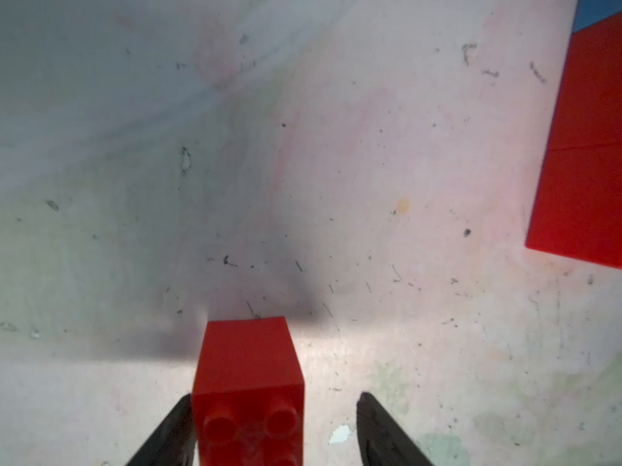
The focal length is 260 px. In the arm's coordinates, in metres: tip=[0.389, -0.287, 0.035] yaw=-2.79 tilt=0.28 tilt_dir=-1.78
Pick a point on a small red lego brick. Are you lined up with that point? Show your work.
Small red lego brick: at (250, 387)
Spot straight below the gripper: (276, 397)
Gap right in the image ≈ -0.010 m
Gap up in the image ≈ 0.019 m
Image right, in the arm's axes = (cos(yaw), sin(yaw)) = (cos(-2.79), sin(-2.79)) = (-0.939, -0.344)
Image up, in the arm's axes = (-sin(yaw), cos(yaw)) = (0.344, -0.939)
Move = gap right × image right + gap up × image up = -0.010 × (-0.939, -0.344) + 0.019 × (0.344, -0.939) = (0.016, -0.014) m
Goal = tip + move = (0.389, -0.287) + (0.016, -0.014) = (0.405, -0.301) m
Distance to move = √(0.016² + (-0.014)²) = 0.021 m
Lined up (within 0.02 m)? 0.021 ≥ 0.02, so no
